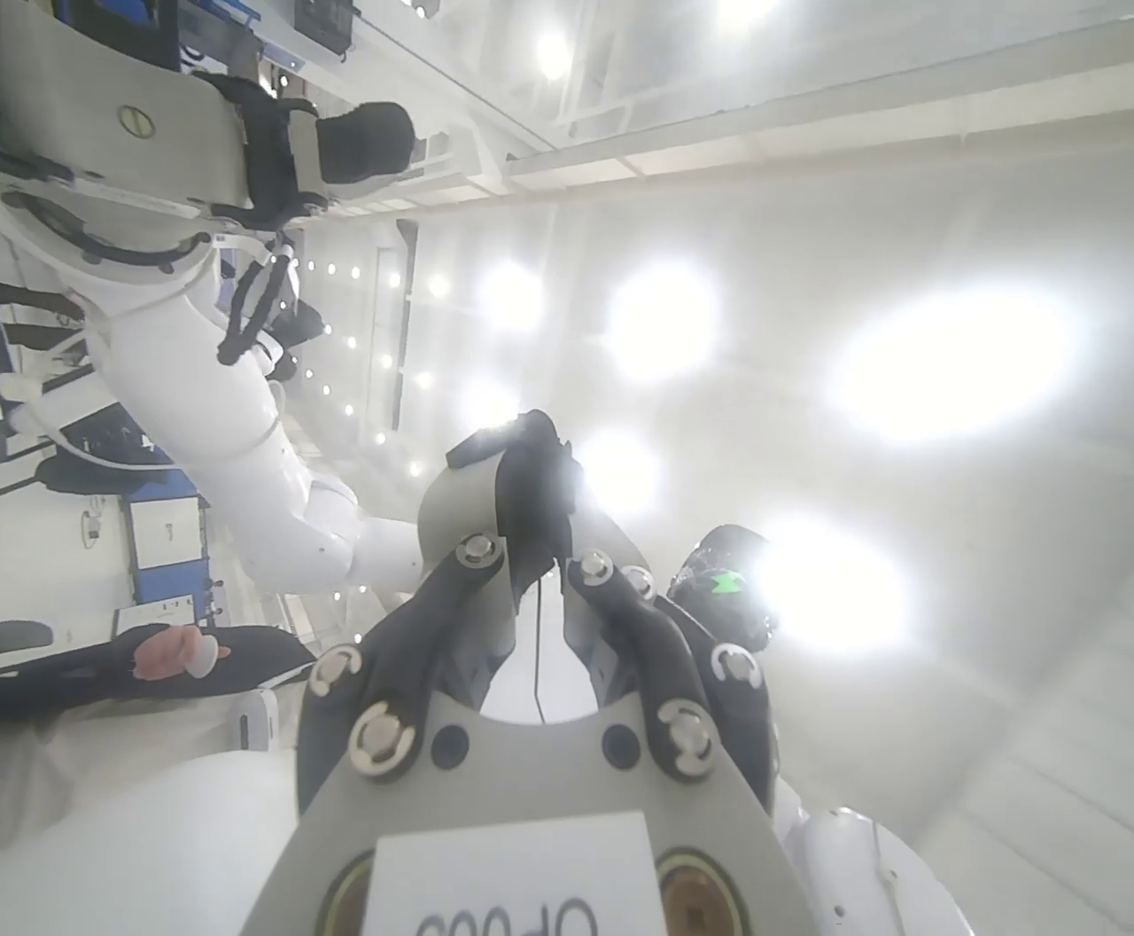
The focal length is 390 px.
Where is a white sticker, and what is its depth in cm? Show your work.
Position in the image: (585, 876)
Edge pixels: (372, 874), (655, 874)
Size in pixels = 655 - 372 = 283 px
Physical size ≈ 3.5 cm
Distance from the camera = focal length · physical size / size in pixels = 390 · 3.5 / 283 = 4.8 cm
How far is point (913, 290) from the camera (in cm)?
344.6
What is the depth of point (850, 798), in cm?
426.0
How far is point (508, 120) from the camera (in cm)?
516.3
